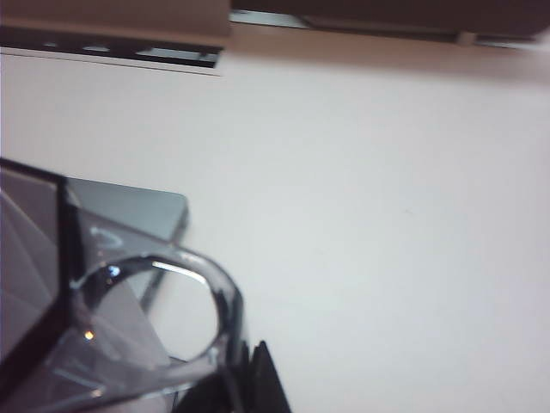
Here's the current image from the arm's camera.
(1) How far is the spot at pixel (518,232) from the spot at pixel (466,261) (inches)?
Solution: 2.3
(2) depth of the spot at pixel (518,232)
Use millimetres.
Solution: 300
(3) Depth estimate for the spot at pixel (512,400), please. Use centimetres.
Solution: 21.3
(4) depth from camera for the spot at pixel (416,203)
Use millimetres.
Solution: 317
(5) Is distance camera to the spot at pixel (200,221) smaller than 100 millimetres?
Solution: no
